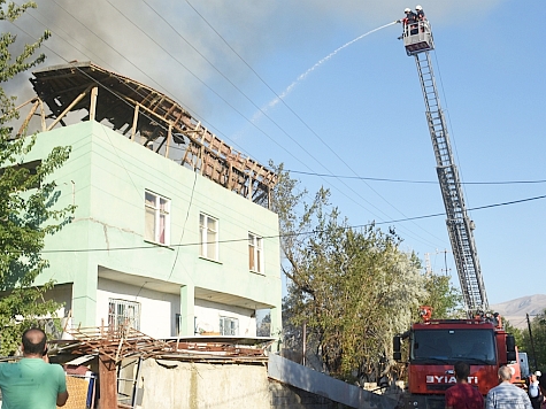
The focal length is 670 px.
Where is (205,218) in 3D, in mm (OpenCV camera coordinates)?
(-2106, 446, 20717)

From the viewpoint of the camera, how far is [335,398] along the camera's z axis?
1938 cm

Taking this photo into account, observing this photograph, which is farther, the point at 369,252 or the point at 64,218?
the point at 369,252

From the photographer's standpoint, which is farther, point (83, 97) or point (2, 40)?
point (83, 97)

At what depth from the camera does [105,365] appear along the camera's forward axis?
13.2 meters

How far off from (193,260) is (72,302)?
4546mm

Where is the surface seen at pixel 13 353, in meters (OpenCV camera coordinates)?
(-5.26, 3.02, 13.38)

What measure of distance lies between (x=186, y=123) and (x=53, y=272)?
6.98 metres

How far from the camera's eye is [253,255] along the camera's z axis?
23412 millimetres

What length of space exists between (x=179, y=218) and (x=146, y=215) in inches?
48.5

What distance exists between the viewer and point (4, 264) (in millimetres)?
13108

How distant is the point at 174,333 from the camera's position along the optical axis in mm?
20013

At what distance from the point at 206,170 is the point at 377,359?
10.5 meters

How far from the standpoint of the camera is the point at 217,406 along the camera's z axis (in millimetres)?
15814

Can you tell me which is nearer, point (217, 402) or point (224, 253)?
point (217, 402)

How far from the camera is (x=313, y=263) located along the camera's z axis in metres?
26.6

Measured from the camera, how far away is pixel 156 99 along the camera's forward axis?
19.7 meters

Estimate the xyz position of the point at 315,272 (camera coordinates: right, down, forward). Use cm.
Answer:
(165, 266, 2614)

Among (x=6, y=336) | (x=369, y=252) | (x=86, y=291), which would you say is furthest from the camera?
(x=369, y=252)

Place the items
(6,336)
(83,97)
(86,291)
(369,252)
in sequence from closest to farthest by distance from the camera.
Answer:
(6,336) < (86,291) < (83,97) < (369,252)

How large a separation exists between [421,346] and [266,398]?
429 centimetres

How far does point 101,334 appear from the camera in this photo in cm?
1409

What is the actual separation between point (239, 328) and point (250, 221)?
3877 millimetres
